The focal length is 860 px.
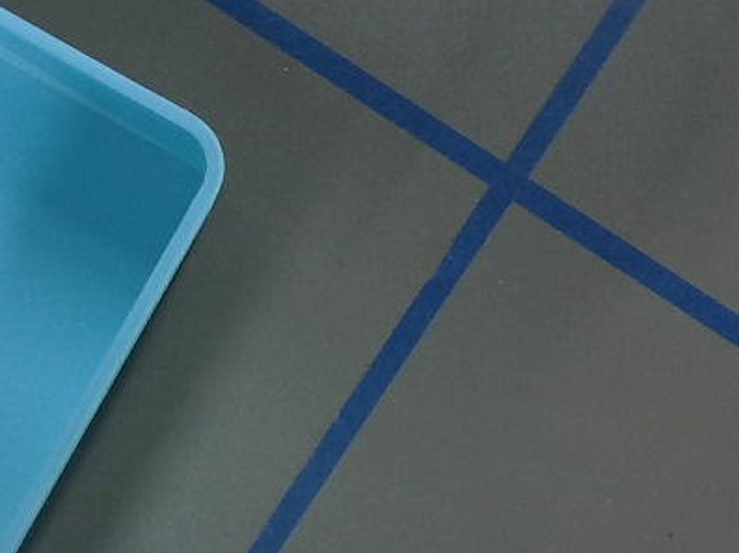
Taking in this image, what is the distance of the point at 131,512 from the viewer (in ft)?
1.050

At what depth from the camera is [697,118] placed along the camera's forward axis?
1.097 feet

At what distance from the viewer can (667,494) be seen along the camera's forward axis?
1.116 feet

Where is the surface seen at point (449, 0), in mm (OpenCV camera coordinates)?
(30, -103, 324)

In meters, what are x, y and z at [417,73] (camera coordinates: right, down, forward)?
(0.018, -0.076, 0.324)

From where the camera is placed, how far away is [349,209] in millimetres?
324

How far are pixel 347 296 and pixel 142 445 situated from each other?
9.6 cm

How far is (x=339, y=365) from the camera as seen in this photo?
1.069ft

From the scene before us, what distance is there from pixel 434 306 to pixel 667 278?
0.291ft

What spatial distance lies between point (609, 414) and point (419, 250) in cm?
9.6

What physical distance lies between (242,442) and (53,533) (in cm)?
8.0

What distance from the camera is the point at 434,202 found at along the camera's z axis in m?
0.327

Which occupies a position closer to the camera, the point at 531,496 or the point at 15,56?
the point at 15,56

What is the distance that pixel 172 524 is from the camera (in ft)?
1.056

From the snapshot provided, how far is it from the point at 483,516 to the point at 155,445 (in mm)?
128

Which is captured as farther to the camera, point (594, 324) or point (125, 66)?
point (594, 324)

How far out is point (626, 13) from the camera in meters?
0.330

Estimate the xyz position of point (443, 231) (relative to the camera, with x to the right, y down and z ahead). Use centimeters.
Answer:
(2.8, -1.7, 32.7)

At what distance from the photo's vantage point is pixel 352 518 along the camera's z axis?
329 mm

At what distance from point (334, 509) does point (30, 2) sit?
22.2cm

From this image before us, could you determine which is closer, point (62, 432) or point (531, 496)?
point (62, 432)
